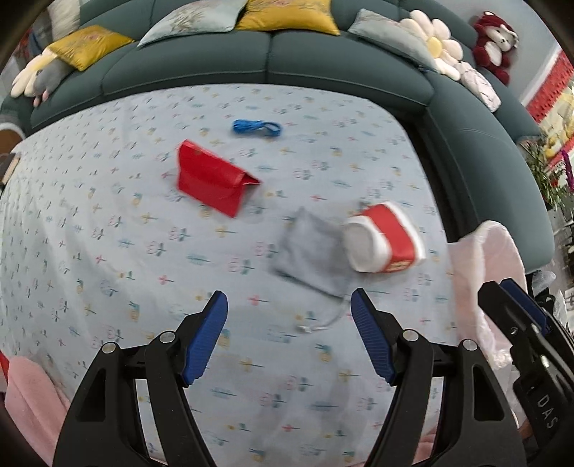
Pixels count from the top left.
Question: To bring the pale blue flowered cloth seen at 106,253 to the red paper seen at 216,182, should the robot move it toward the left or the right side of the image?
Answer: right

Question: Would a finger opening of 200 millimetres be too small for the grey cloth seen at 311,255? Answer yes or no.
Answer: no

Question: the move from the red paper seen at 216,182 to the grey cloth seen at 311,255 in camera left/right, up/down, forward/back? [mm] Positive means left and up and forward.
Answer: (-99, -75, 12)

